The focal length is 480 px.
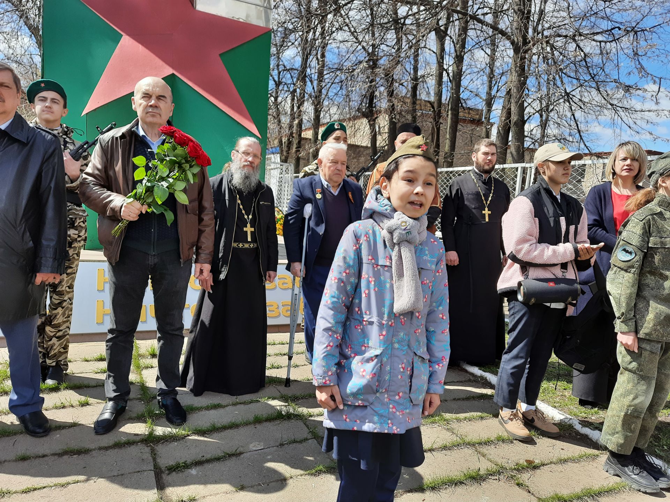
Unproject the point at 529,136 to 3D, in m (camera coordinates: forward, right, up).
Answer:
(10.07, 4.06, 2.38)

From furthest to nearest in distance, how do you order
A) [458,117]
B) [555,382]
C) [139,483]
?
[458,117], [555,382], [139,483]

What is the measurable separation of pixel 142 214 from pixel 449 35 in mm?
8973

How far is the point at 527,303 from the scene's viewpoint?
123 inches

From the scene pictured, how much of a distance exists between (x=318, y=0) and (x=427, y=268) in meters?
10.3

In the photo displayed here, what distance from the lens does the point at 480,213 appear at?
459 cm

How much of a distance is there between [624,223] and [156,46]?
20.0ft

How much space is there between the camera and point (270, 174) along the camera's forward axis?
15828 mm

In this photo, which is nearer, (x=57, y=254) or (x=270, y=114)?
(x=57, y=254)

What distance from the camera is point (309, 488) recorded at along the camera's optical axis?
251cm

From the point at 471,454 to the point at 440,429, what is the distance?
0.33m

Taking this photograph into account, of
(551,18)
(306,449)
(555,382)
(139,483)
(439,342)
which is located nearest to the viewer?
(439,342)

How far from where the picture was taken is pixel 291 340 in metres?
3.99

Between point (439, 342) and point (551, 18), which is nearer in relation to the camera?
point (439, 342)

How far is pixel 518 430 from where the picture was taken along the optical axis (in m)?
3.19

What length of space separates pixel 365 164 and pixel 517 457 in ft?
66.8

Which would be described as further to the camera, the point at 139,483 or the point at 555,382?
the point at 555,382

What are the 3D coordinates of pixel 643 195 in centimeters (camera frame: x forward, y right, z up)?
(301, 192, 34)

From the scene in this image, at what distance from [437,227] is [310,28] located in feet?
19.8

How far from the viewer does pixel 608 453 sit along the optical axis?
303cm

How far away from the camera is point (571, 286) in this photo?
9.88ft

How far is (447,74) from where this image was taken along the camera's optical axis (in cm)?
1228

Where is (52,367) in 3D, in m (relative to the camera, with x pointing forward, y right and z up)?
(3.67, -2.15, -0.89)
